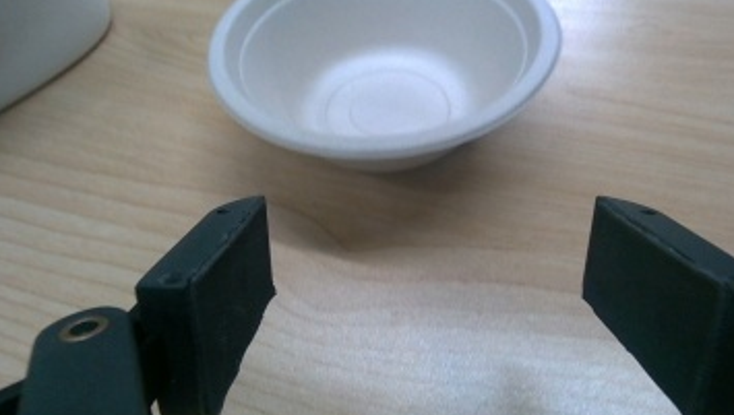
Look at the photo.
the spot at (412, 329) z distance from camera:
15cm
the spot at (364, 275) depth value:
16cm
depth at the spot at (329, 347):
15cm
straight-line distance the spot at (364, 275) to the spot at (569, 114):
12cm
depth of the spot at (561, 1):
25cm
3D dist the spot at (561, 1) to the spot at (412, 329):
21cm
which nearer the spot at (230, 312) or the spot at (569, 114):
the spot at (230, 312)
